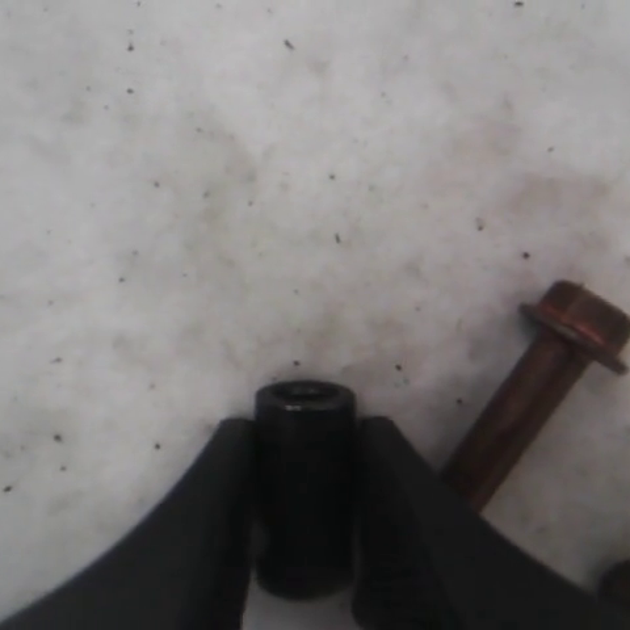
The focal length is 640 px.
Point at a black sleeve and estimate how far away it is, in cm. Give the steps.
Pixel: (305, 488)
Edges: (304, 599), (306, 380)
Size in the image = √((306 - 304)² + (599 - 380)²) = 219 px
True size ≈ 3.6 cm
Depth = focal length · true size / size in the image = 640 · 3.6 / 219 = 10.5 cm
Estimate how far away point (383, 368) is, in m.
0.12
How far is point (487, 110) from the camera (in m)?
0.12
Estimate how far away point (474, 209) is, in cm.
12.2
